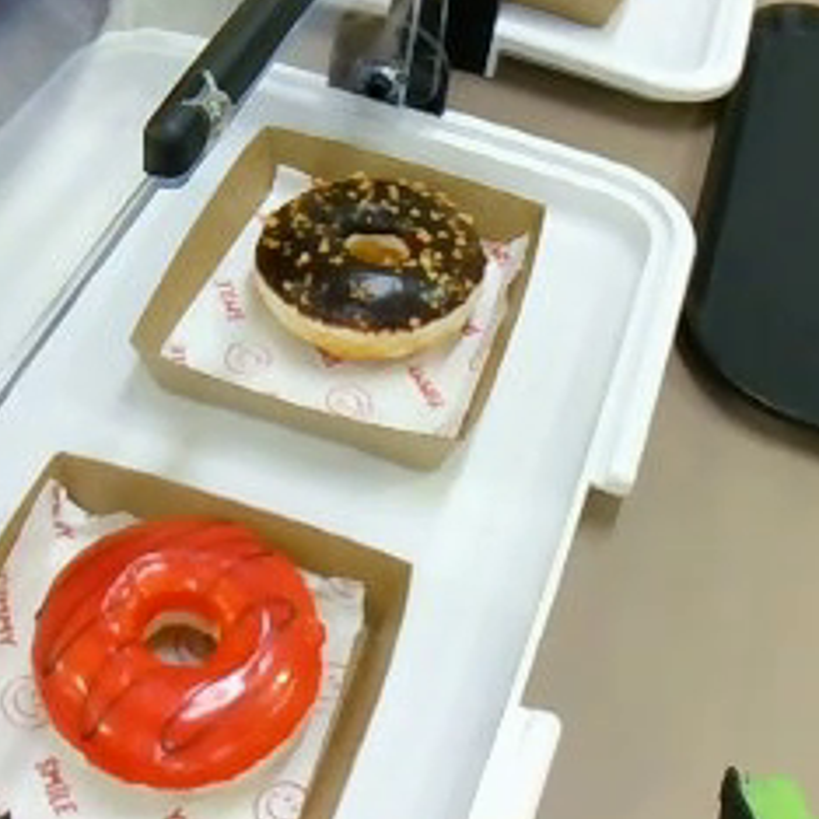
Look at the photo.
Putting the red donut located at (169, 722) and the chocolate donut located at (369, 264) in a lunchbox without changing their sideways order in the image, on which side does the red donut located at (169, 722) end up: left or right? Answer in JSON. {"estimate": "left"}
Would turning the camera to the left make the shallow brown cardboard tray located at (99, 484) drift toward the edge of the frame? Answer in JSON. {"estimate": "no"}
If this image were projected onto a thin translucent screen, which side of the chocolate donut located at (369, 264) would the red donut located at (169, 722) seem to be on, right or left, to someone standing beside the projector? Answer in JSON. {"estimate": "left"}
In pixel coordinates where y counts downward from the top row, which of the red donut located at (169, 722) or the chocolate donut located at (369, 264) has the smaller y value? Answer in JSON. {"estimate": "the chocolate donut"}
If this photo were printed mirror-reversed across a two-page spread, which page would the shallow brown cardboard tray located at (99, 484) be on, right or left? Answer in JSON. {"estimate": "right"}
